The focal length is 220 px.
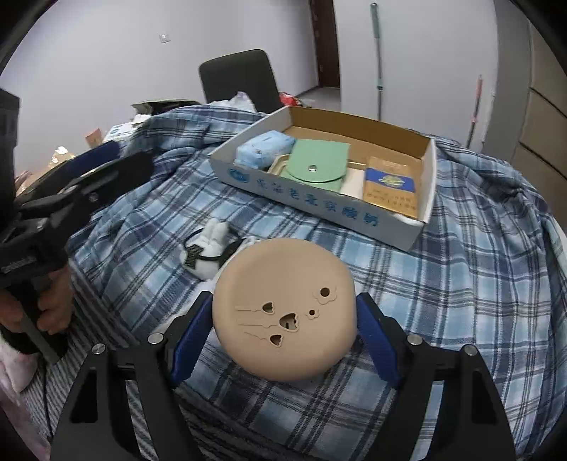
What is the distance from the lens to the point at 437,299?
5.43 inches

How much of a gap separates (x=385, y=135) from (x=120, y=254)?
37.9 cm

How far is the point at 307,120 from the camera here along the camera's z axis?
0.324 metres

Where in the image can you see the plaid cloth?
(478, 266)

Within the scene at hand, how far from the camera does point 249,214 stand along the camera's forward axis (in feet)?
0.739

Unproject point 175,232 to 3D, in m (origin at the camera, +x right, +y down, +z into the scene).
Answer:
(-0.120, -0.005, 0.225)

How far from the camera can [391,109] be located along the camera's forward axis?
1014 millimetres

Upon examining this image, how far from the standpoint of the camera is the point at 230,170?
0.233 meters

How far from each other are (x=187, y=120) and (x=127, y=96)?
143.3cm

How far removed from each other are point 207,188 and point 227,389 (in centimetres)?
22.9

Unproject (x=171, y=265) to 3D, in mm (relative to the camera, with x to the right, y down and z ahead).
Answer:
(-110, 29, 195)

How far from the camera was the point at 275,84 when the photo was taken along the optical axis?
92.7 centimetres

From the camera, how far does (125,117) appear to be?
1.093 meters

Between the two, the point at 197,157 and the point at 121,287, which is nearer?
the point at 121,287

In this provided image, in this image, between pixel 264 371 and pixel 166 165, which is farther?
pixel 166 165

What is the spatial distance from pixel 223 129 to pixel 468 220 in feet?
1.225

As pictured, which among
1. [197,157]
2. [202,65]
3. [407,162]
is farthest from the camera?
[202,65]

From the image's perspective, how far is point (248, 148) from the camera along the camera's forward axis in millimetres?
253
